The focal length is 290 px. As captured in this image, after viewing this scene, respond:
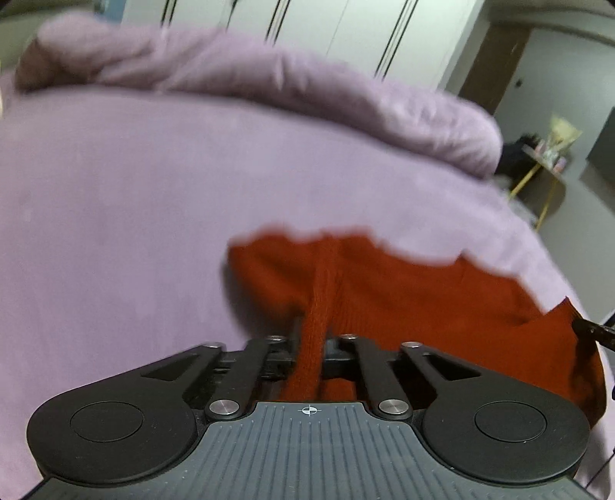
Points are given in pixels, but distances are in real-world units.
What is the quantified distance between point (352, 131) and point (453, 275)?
1.699ft

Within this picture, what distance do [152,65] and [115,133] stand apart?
0.322m

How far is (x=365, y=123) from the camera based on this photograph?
2.244 ft

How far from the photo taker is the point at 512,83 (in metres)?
2.071

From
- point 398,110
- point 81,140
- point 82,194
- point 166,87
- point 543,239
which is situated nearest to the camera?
point 82,194

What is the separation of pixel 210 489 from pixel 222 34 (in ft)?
2.891

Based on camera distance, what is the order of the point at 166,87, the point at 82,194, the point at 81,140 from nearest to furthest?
the point at 82,194, the point at 81,140, the point at 166,87

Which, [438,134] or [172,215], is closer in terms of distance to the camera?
[172,215]

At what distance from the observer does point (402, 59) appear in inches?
63.65

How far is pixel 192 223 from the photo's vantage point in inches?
11.14

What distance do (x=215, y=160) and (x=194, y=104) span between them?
297mm

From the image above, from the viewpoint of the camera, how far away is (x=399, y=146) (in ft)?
2.362

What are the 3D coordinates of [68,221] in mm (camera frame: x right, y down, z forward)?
(-251, -35, 224)

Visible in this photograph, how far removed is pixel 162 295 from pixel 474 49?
4.317 metres

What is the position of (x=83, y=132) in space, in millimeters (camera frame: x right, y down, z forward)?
(-394, -216, 354)

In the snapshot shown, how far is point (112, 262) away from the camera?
8.41 inches

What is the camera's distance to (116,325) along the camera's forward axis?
17.7 centimetres

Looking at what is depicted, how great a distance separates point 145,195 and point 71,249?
0.112 meters

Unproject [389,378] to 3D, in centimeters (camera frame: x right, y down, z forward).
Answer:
(2.3, 3.5, 7.4)

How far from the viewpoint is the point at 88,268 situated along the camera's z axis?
0.655ft

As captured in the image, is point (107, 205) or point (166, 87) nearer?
point (107, 205)

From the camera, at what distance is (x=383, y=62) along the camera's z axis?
5.397 ft

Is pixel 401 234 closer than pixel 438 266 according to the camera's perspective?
No
